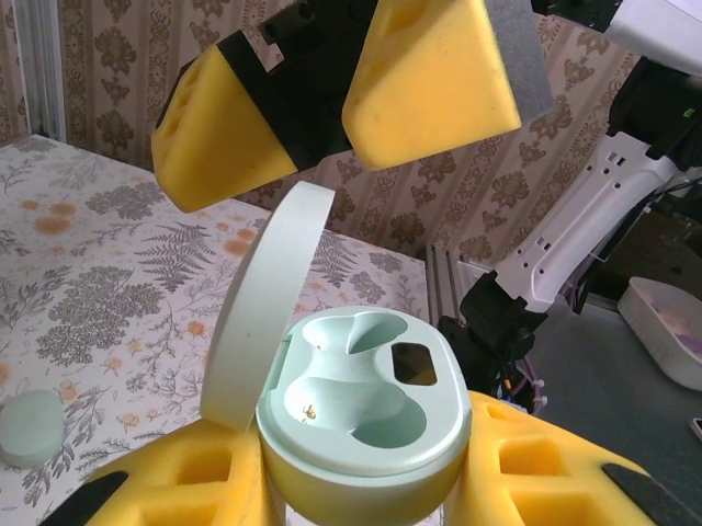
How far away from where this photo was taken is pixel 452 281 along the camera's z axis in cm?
75.4

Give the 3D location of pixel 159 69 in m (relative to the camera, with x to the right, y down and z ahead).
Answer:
(-0.324, -0.322, 0.703)

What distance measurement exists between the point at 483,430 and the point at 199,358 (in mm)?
441

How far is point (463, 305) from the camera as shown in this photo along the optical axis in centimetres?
53.0

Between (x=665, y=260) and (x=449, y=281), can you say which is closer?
(x=449, y=281)

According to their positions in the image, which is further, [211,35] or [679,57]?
[211,35]

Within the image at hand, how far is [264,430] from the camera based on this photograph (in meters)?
0.071

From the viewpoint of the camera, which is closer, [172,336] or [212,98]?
[212,98]

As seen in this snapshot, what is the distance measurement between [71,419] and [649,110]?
58.9cm

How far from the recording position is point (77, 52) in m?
0.702

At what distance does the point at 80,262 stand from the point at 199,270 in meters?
0.138

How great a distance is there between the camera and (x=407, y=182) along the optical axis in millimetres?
764

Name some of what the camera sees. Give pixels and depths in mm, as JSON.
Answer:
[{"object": "mint charging case", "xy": [368, 411], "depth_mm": 80}, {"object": "small mint earbud", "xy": [31, 427], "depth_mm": 344}]

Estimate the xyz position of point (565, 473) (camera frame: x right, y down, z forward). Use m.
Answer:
(0.031, 0.031, 0.062)

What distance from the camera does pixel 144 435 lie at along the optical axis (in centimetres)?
37.9

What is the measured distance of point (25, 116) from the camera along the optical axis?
2.394 feet

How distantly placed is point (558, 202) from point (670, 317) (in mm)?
573

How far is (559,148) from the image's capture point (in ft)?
2.319
